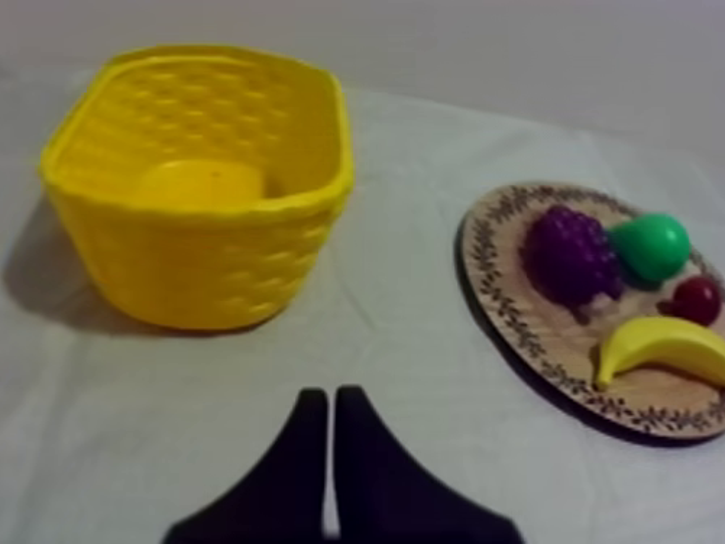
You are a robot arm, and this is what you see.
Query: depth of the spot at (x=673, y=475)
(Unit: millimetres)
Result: 327 mm.
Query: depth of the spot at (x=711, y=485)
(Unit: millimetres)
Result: 319 mm.
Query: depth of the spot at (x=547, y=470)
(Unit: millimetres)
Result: 322 mm.
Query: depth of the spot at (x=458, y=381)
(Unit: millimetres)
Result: 367 mm.
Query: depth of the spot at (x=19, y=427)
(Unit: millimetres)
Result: 283 mm.
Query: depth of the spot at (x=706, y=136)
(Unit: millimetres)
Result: 773 mm.
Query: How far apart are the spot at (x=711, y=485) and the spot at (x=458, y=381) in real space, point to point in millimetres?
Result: 206 mm.
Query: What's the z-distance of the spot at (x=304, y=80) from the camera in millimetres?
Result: 456 mm.
